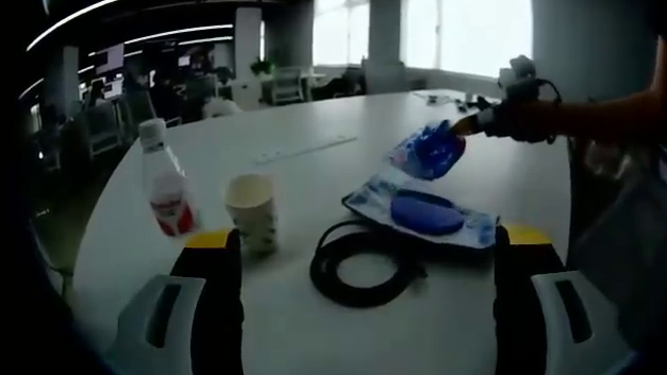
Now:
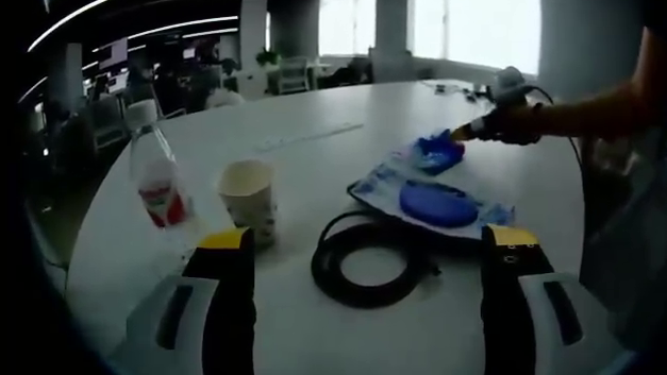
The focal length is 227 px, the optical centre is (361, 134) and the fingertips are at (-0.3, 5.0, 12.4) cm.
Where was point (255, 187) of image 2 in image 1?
[259, 199]
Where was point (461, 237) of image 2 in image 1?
[449, 244]
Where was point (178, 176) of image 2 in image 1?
[187, 190]
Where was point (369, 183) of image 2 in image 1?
[363, 194]
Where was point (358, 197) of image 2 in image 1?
[352, 208]
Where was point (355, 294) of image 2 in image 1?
[350, 295]
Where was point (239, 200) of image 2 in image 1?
[245, 211]
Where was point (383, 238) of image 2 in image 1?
[376, 245]
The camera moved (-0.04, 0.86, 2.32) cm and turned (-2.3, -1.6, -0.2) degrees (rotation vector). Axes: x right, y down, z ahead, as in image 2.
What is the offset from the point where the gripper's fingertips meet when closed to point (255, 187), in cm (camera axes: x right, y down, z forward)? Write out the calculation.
Same point in image 1: (259, 199)
Lens distortion: too large to triangulate
Depth ≈ 23.1 cm
Right of the camera ≈ -11.9 cm
Down from the camera ≈ 5.9 cm
Offset = (right, down, depth) − fingertips = (-11.9, 5.9, 23.1) − (-0.3, 5.0, 12.4) = (-11.6, 0.9, 10.7) cm
Between the fingers? no
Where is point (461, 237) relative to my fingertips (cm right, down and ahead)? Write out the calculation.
Same point in image 1: (449, 244)
Lens distortion: too large to triangulate
Depth ≈ 20.0 cm
Right of the camera ≈ 10.3 cm
Down from the camera ≈ 10.6 cm
Offset = (right, down, depth) − fingertips = (10.3, 10.6, 20.0) − (-0.3, 5.0, 12.4) = (10.6, 5.6, 7.6) cm
Between the fingers? no
